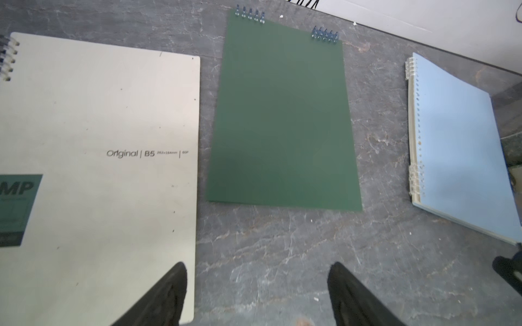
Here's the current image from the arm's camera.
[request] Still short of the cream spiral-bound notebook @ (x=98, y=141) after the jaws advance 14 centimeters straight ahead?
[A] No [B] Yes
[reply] A
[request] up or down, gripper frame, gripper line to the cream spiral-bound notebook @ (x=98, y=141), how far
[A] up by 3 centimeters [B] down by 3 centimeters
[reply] A
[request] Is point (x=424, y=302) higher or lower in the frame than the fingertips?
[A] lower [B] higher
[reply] A
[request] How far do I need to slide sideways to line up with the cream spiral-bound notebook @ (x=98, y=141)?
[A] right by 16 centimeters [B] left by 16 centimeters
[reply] B
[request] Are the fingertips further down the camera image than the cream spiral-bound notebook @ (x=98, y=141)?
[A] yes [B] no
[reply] A
